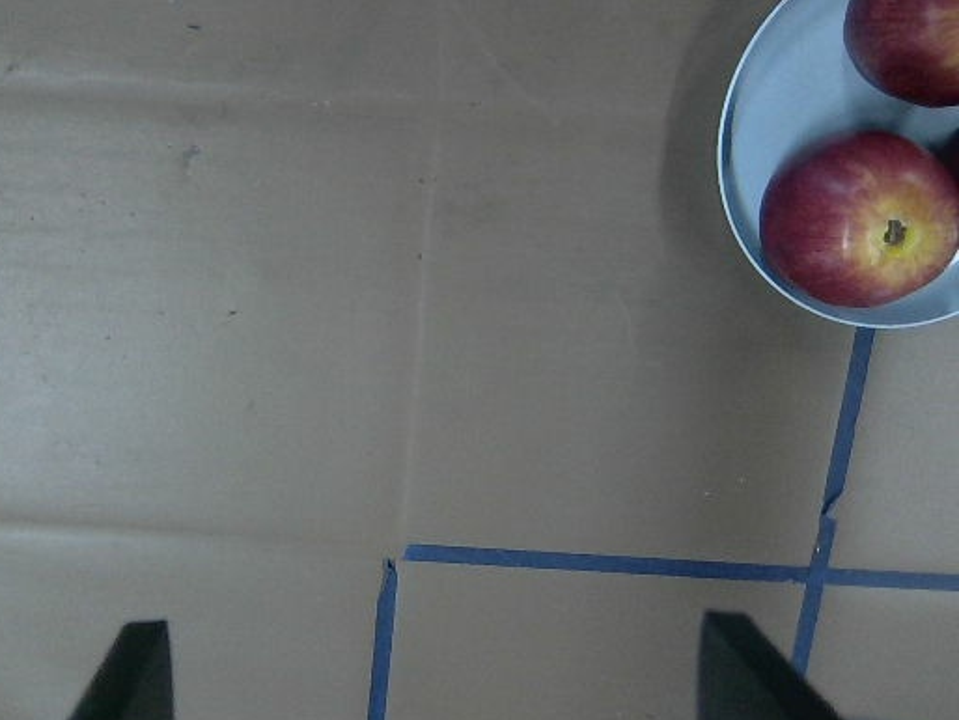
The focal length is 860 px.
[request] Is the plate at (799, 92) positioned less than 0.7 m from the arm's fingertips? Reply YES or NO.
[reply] YES.
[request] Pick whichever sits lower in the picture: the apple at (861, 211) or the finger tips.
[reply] The finger tips.
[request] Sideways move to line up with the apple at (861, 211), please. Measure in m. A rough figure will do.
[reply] 0.20 m to the right.
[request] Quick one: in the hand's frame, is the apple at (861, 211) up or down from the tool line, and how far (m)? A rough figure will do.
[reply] 0.09 m up.
